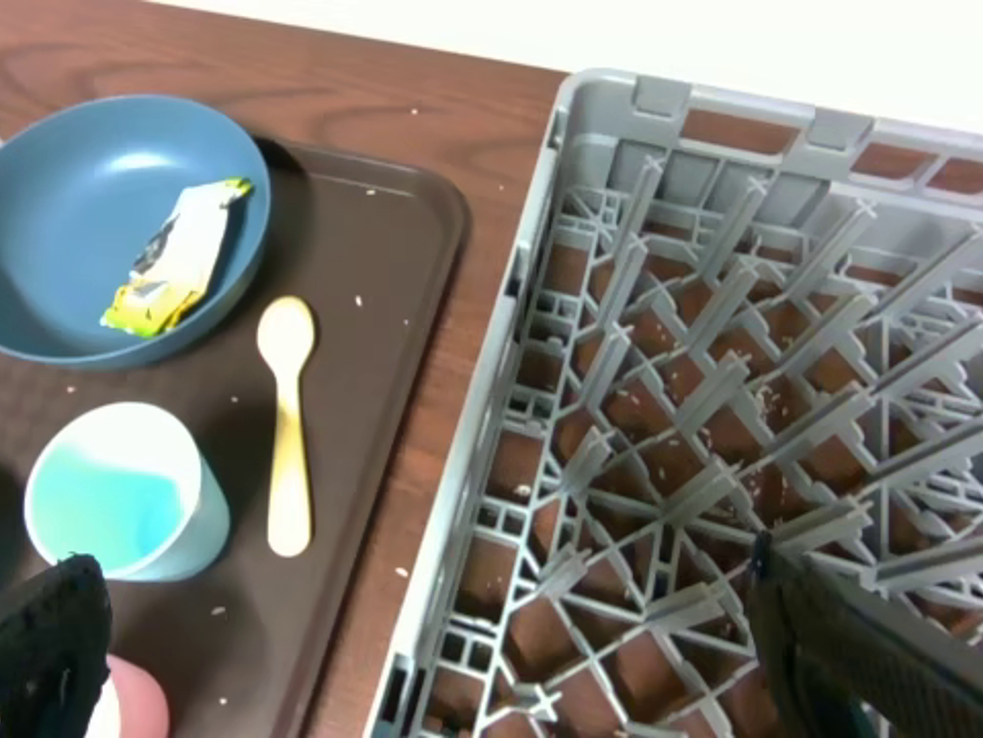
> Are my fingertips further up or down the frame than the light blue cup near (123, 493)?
Down
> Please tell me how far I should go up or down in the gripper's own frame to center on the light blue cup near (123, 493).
Down by 4.8 in
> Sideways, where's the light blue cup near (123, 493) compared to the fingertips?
Left by 5.7 in
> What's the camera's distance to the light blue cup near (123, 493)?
Approximately 12.8 in
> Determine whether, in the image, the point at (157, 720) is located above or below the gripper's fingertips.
Below
